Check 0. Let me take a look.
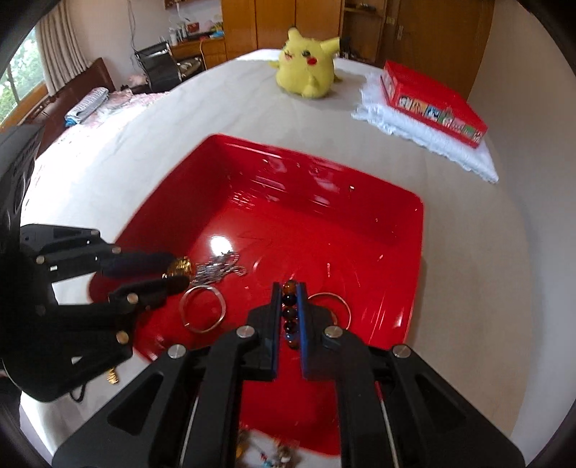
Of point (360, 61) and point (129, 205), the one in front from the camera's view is point (129, 205).
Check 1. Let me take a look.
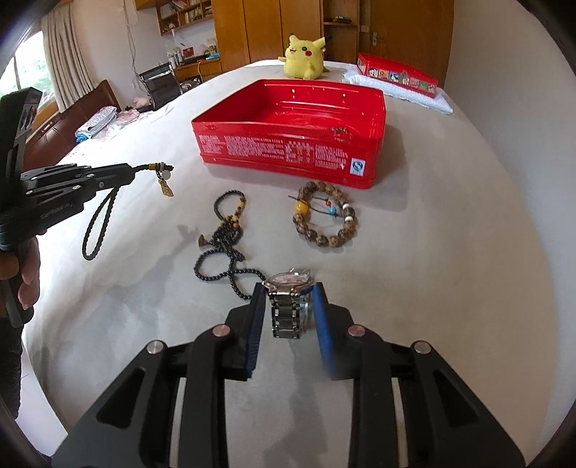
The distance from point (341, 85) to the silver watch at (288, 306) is 396 millimeters.
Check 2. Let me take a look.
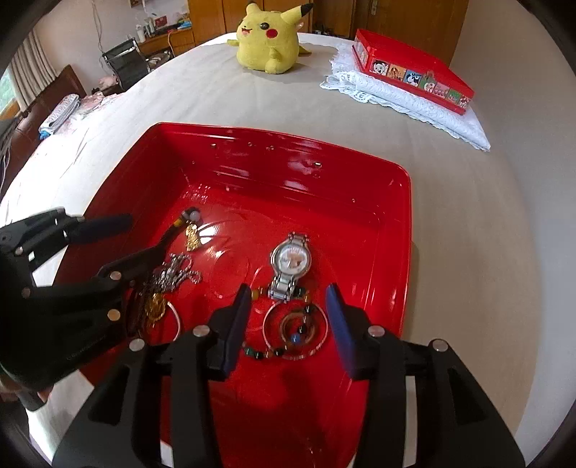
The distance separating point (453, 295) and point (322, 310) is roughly 137 millimeters.
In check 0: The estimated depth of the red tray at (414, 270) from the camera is 149 millimeters.
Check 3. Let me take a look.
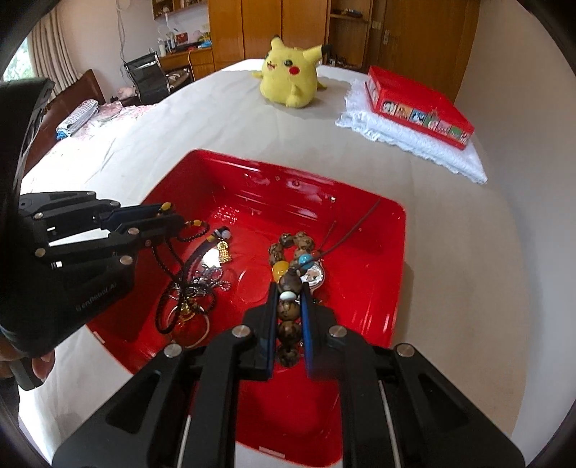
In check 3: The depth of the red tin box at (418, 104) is 323 millimeters.
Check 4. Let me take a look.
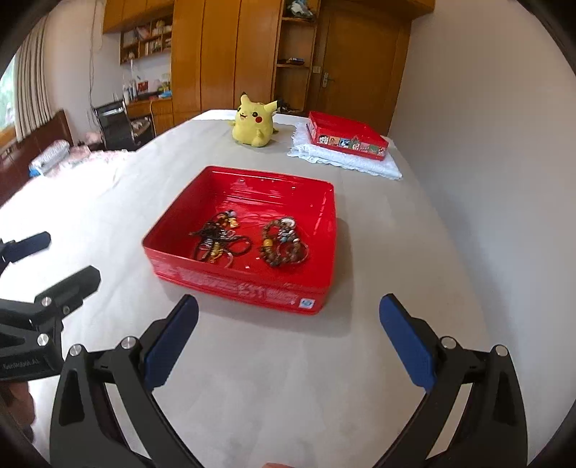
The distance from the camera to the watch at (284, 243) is 348 millimeters.
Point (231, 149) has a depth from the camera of 604 millimeters.
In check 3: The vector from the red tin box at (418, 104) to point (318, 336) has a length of 457 millimeters.
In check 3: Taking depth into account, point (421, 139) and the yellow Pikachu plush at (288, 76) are 281 millimeters apart.
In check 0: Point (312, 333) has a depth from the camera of 74 millimeters.
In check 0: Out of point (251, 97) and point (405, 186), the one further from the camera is point (251, 97).
